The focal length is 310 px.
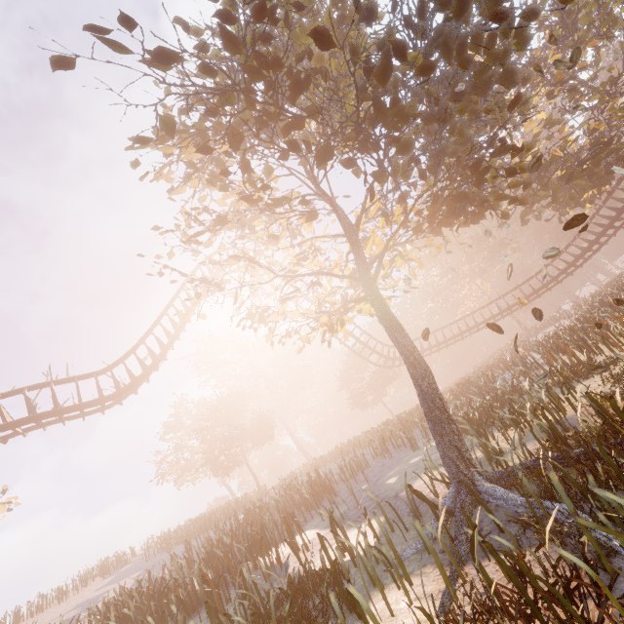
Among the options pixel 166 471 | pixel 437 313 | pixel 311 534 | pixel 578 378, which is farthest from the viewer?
pixel 437 313

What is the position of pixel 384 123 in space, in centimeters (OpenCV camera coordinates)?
(138, -359, 593)

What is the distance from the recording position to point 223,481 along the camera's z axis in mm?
44844

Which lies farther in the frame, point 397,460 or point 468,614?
point 397,460

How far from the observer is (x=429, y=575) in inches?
188

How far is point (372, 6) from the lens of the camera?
637cm

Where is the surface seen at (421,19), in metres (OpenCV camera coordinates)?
(2.07, -5.51, 5.89)

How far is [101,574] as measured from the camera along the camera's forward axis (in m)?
25.7

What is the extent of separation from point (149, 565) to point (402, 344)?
82.5ft

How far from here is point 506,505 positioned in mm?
4914

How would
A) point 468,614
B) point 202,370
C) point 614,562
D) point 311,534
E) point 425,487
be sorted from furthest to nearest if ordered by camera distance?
1. point 202,370
2. point 311,534
3. point 425,487
4. point 468,614
5. point 614,562

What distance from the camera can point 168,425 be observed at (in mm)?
46594

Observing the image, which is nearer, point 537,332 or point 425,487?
point 425,487

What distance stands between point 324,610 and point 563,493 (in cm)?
453

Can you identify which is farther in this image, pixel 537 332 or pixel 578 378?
pixel 537 332

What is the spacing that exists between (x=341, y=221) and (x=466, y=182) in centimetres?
380

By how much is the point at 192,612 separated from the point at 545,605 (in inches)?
379

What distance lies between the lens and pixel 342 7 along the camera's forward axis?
392 inches

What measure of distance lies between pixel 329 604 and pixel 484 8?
1143 cm

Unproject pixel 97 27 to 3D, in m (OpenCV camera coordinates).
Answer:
(-3.09, -4.08, 4.48)

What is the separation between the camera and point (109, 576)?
981 inches

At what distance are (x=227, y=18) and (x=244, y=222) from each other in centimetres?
648

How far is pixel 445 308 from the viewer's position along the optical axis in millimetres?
50156
